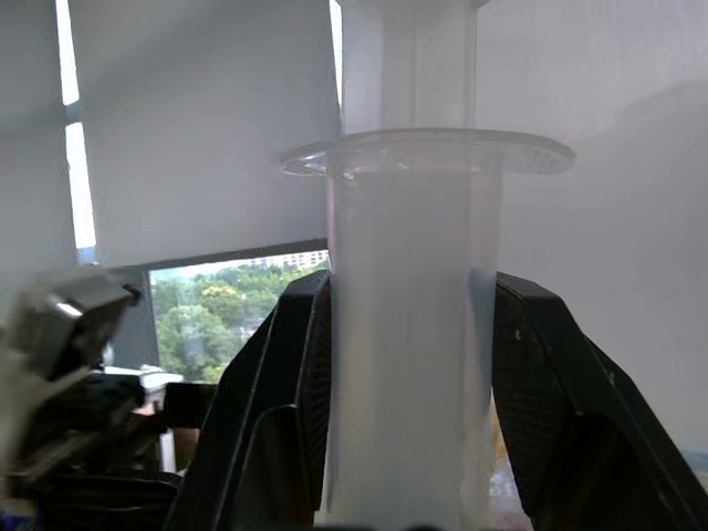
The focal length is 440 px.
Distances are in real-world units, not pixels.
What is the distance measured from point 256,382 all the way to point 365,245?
0.04 meters

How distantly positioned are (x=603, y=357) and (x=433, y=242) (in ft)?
0.11

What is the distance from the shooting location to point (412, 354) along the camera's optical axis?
0.284 feet

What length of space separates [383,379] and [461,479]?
0.085 feet

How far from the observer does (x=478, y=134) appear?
8.1 cm

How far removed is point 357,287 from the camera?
0.293 ft

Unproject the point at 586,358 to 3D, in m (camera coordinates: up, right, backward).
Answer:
(-0.014, 0.036, -0.065)

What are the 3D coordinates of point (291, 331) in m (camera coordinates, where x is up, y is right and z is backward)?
(-0.012, -0.010, -0.076)

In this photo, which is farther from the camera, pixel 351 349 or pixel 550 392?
pixel 351 349

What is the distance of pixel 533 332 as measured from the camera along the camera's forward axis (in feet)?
0.23

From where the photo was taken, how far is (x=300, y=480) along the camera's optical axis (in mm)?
66

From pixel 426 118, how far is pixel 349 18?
27 millimetres

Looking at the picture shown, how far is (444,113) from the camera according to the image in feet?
0.29

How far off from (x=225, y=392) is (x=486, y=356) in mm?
50

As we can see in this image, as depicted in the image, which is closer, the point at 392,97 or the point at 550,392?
the point at 550,392

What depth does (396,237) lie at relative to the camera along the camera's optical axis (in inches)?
3.35

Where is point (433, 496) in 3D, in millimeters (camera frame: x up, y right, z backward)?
(-47, 17, -88)

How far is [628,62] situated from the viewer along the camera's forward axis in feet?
1.82

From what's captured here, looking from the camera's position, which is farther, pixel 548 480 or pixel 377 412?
pixel 377 412

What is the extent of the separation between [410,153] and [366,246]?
0.065 feet

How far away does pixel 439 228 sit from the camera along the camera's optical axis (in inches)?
3.29
